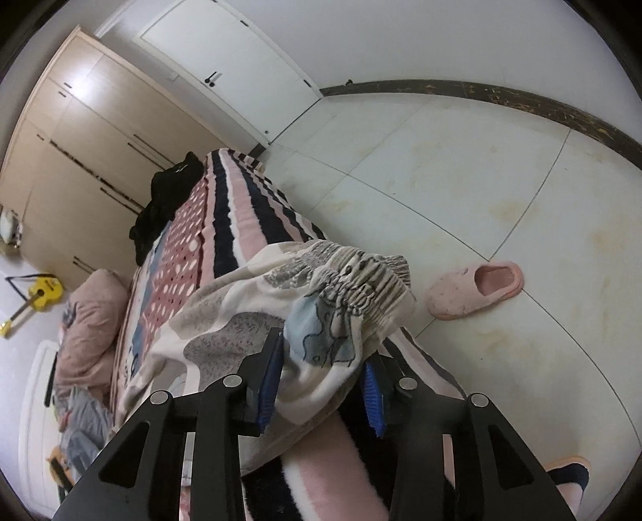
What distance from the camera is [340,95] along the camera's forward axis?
6.210 feet

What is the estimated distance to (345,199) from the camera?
1.058 m

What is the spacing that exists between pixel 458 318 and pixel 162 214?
1.084 meters

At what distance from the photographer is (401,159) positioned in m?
0.950

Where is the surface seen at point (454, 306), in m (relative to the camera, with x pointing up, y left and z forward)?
(-0.078, -0.325, 0.512)

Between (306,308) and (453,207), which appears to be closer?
(306,308)

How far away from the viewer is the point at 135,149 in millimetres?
1336

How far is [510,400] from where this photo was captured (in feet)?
1.162

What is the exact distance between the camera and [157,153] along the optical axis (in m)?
1.449

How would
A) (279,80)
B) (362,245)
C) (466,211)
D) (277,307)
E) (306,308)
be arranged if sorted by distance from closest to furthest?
(306,308) < (277,307) < (466,211) < (362,245) < (279,80)

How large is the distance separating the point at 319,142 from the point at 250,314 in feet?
5.650

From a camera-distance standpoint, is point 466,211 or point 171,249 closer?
point 171,249

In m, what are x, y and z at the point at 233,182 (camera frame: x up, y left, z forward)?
(0.196, 0.179, 0.492)

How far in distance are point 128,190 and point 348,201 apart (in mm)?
1743

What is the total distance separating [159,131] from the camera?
1.355 m

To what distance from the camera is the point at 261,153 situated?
7.596ft

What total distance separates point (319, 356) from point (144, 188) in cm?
212.1
